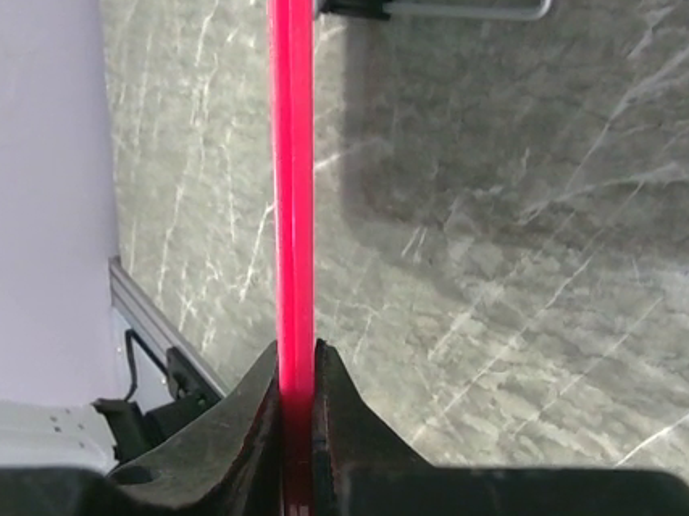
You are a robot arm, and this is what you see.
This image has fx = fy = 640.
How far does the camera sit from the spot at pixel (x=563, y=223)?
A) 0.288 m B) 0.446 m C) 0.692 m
A
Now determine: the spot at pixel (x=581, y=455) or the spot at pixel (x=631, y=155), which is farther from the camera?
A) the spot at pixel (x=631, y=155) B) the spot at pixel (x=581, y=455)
B
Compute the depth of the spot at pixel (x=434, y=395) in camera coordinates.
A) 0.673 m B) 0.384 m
B
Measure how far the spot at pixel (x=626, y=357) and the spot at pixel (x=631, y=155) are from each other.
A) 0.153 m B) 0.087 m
B
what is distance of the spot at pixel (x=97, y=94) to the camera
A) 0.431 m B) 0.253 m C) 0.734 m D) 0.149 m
C
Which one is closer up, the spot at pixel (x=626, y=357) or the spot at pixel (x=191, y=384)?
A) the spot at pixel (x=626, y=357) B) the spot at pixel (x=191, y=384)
A
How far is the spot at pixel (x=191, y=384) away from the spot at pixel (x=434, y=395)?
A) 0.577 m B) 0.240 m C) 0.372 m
C
